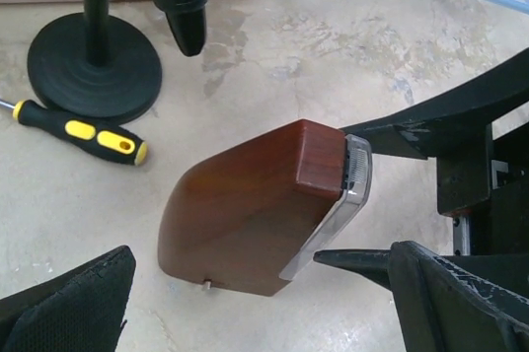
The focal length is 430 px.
### If this image were rotated 180 degrees, on which side of the yellow-handled screwdriver at (101, 138) would the brown metronome at (261, 204) be, left or right?
left

### In top-left-origin pixel coordinates, would checking whether the y of the yellow-handled screwdriver at (101, 138) exceeds the y of the brown metronome at (261, 204) return true?
no

### If arms enter from the left and right edges of the photo and the nearer arm always does the grasp, should the right arm take the yellow-handled screwdriver at (101, 138)?
no

